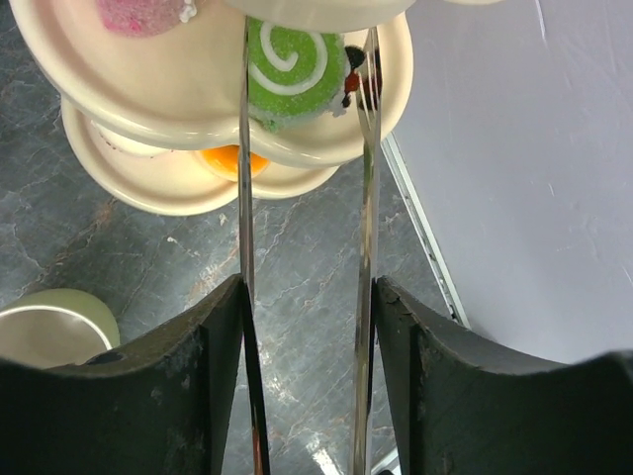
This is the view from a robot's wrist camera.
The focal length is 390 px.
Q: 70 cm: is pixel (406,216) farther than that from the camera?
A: Nope.
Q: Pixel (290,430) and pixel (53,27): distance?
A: Approximately 37.4 cm.
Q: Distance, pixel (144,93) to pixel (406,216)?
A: Approximately 30.8 cm.
